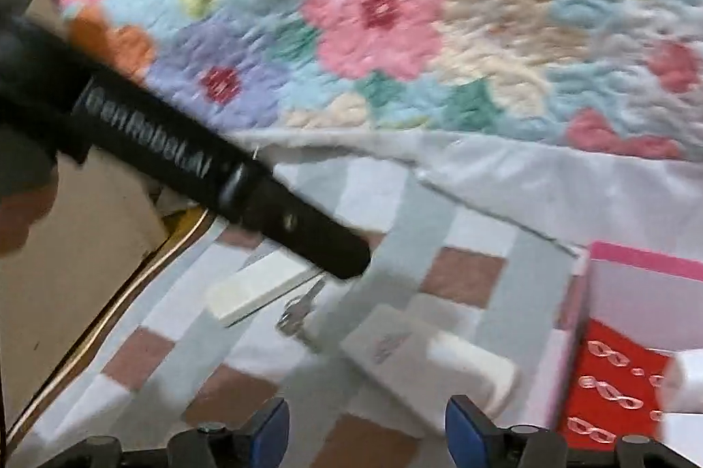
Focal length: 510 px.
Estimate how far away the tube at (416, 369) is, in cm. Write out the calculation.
True size ≈ 14.0 cm
Endpoints: (345, 337), (501, 409)
Size in pixels = √((501 - 345)² + (409 - 337)²) = 172 px
Distance = focal length · true size / size in pixels = 510 · 14.0 / 172 = 41.5 cm
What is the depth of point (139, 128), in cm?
10.2
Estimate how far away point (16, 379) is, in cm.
45.2
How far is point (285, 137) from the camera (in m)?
0.547
